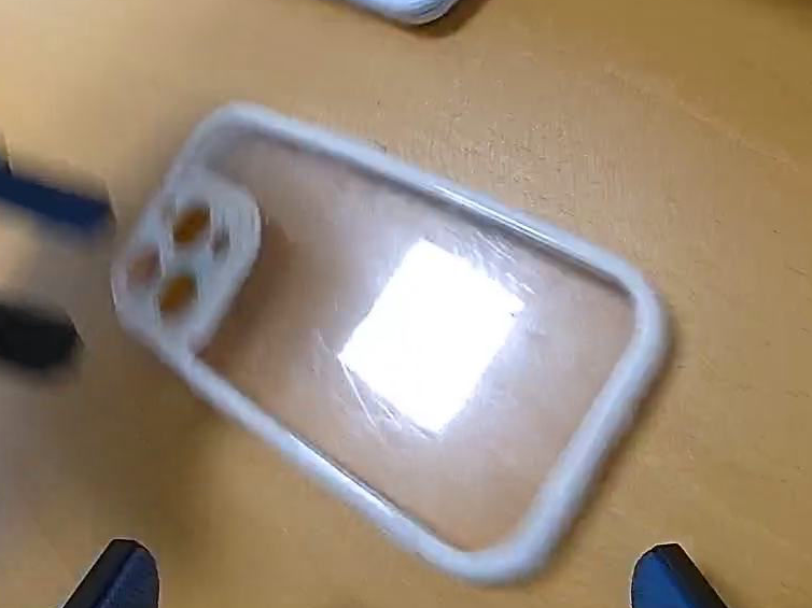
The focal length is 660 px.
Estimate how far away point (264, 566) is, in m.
0.14
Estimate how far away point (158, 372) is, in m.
0.16
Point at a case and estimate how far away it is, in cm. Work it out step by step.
Pixel: (402, 331)
Endpoints: (298, 466), (460, 188)
Apparent span = sqrt((460 - 298)^2 + (466 - 188)^2) = 322 px
True span ≈ 6.9 cm
Depth = focal length * true span / apparent span = 660 * 6.9 / 322 = 14.1 cm
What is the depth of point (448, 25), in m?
0.15
